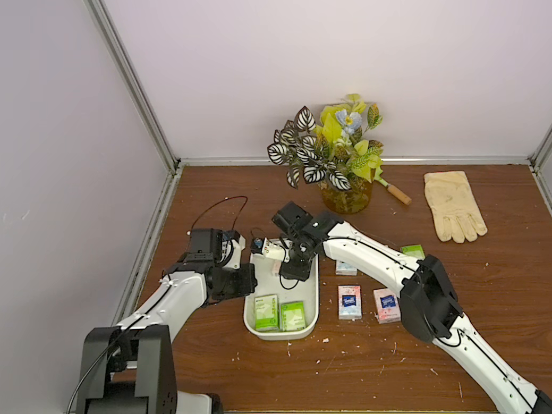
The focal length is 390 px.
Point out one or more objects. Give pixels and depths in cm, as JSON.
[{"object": "blue pink Tempo pack", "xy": [349, 295], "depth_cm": 91.3}, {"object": "artificial plant in glass vase", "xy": [334, 151], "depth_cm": 94.5}, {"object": "wooden handled tool", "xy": [399, 196], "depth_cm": 112.8}, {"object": "cream work glove", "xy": [458, 218], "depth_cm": 108.1}]
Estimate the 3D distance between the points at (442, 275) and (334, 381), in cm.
36.1
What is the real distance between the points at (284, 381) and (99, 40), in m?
0.899
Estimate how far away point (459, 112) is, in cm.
113.1
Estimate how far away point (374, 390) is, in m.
0.810
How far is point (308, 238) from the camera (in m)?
0.743
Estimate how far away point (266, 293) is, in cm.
94.3
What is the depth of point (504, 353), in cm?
85.7
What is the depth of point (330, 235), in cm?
72.5
